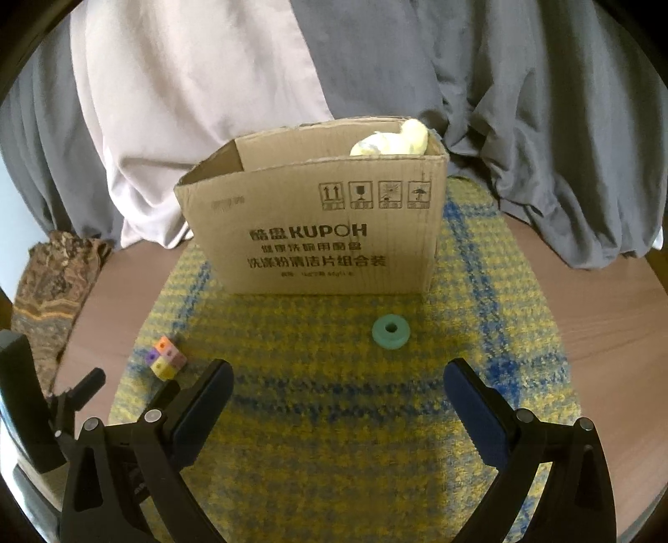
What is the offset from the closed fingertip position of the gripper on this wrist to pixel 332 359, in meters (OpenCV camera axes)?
(-0.006, 0.029, 0.098)

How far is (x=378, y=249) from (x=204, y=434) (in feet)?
0.610

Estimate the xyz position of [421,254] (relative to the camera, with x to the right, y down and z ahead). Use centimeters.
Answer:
(7.2, -2.9, 21.5)

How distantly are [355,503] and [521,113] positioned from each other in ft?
1.735

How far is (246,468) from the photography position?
0.541ft

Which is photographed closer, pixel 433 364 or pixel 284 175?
pixel 284 175

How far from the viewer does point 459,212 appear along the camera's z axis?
35.2 centimetres

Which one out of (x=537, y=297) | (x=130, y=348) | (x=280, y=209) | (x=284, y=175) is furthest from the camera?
(x=130, y=348)

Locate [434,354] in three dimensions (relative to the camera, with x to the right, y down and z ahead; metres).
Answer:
(0.087, 0.061, 0.216)

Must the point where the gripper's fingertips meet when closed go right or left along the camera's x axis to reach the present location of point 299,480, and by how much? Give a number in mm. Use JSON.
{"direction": "left", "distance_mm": 31}

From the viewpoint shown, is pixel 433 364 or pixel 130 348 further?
pixel 130 348

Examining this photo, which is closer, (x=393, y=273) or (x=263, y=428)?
(x=263, y=428)

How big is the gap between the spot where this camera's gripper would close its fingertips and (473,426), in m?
0.074

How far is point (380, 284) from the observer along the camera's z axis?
0.827 feet

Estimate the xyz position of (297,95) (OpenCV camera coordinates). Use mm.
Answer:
(-67, -318, 340)

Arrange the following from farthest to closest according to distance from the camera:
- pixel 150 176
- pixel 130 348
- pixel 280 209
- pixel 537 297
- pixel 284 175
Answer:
1. pixel 150 176
2. pixel 130 348
3. pixel 537 297
4. pixel 280 209
5. pixel 284 175

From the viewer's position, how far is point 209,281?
322 mm

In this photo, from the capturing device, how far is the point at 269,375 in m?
0.223

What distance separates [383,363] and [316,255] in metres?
0.112

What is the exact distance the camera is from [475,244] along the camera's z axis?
0.301m

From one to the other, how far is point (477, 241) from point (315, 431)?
296mm

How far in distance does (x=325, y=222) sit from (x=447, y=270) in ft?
0.527

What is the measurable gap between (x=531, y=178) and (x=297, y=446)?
0.461m

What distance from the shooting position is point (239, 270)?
0.257m

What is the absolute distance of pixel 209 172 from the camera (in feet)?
0.778

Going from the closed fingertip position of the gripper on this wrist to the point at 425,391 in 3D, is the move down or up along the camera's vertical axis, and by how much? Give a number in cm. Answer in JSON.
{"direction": "down", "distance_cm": 5.0}

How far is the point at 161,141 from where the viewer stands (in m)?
0.276
